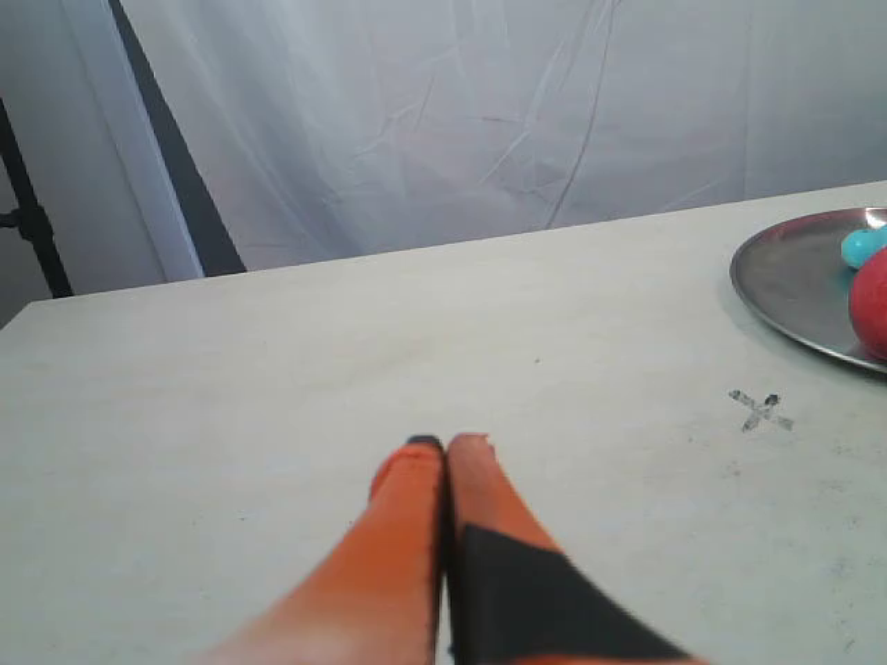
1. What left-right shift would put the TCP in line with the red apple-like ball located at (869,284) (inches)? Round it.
About 10 in right, I think.
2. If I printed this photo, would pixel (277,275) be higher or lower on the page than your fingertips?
Pixel (277,275) is higher in the photo.
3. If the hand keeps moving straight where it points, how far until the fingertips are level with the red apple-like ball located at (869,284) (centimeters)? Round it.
Still 29 cm.
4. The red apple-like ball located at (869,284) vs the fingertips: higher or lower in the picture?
The red apple-like ball located at (869,284) is higher in the picture.
